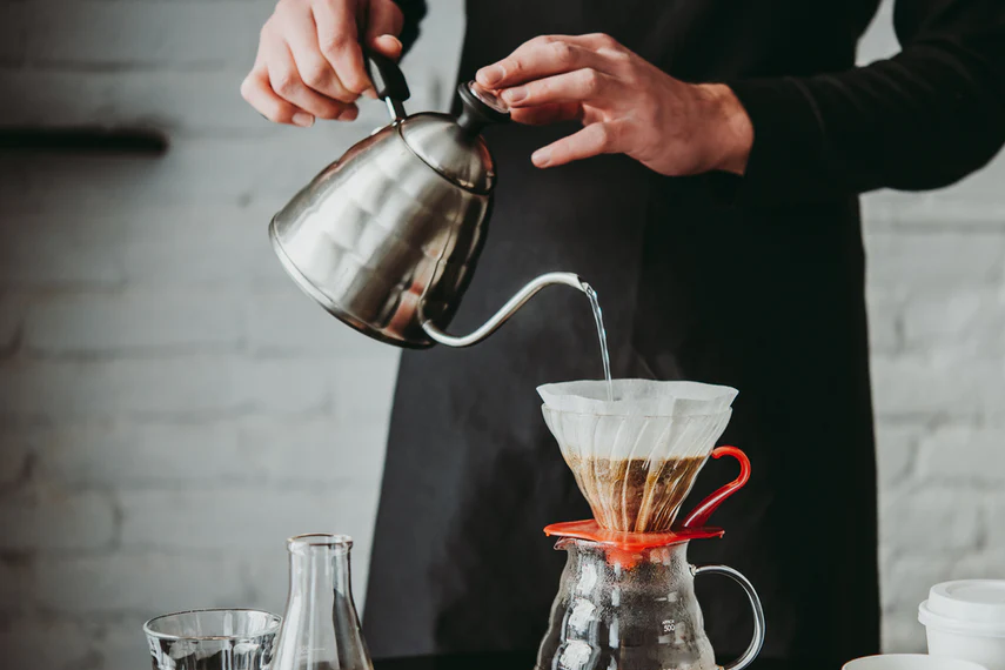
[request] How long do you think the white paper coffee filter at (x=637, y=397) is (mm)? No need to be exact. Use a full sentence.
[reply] In the real world, the longest dimension of the white paper coffee filter at (x=637, y=397) is about 115 millimetres.
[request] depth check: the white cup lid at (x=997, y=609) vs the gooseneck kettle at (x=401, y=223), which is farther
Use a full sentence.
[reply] Seen from the camera, of the white cup lid at (x=997, y=609) and the gooseneck kettle at (x=401, y=223) the further one is the gooseneck kettle.
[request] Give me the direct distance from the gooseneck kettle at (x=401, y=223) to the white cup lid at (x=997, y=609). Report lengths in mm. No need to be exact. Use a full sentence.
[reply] As the crow flies, the gooseneck kettle at (x=401, y=223) to the white cup lid at (x=997, y=609) is 438 millimetres.
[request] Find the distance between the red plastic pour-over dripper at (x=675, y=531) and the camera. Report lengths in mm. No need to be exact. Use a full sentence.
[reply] The red plastic pour-over dripper at (x=675, y=531) is at a depth of 1055 millimetres.
